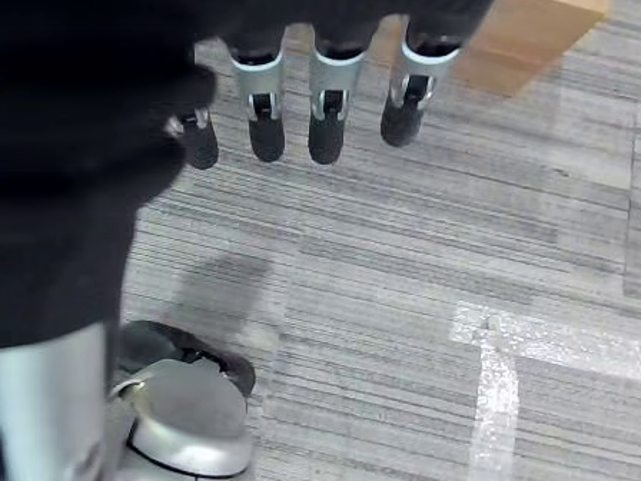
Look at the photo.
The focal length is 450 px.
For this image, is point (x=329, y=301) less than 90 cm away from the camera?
yes
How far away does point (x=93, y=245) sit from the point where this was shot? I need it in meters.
0.064 m
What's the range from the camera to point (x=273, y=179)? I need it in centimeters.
59.4 cm
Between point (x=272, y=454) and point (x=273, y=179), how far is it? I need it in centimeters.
34.1 cm
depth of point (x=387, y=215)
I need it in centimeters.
62.8 cm
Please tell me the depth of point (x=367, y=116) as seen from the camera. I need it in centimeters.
64.6 cm
